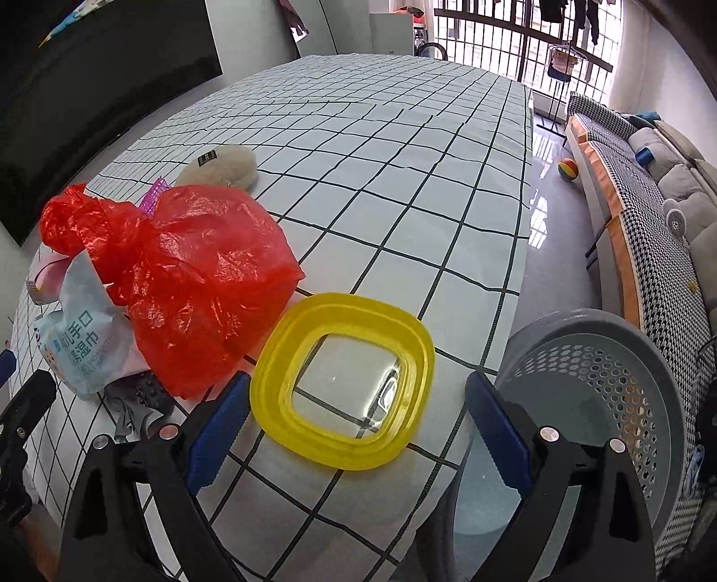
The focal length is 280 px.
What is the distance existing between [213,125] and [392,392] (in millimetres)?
491

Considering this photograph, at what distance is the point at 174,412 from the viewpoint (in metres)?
0.117

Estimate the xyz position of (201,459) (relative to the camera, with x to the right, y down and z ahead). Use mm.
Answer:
(-46, 45, 62)

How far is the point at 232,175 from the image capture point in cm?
18.2

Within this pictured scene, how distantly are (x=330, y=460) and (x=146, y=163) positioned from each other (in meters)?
0.507

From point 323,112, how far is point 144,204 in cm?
25.4

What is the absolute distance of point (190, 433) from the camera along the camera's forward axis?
0.066 m

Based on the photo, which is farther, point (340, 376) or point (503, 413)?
point (340, 376)

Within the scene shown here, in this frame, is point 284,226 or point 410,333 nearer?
point 410,333

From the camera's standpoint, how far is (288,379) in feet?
0.406

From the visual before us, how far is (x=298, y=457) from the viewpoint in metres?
0.105

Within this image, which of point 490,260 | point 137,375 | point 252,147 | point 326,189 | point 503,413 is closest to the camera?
point 503,413

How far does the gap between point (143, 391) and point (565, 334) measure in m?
0.278

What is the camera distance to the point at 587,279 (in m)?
1.013

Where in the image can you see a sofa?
(650, 188)

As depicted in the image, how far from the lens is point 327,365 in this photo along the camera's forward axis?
128mm

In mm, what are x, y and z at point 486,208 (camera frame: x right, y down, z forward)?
(93, -71, 178)

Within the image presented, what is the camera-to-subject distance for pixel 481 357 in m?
0.119

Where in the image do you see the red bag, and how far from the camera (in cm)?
(193,278), 9.9 cm

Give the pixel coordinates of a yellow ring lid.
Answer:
(345,381)

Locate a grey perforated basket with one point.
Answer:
(628, 394)
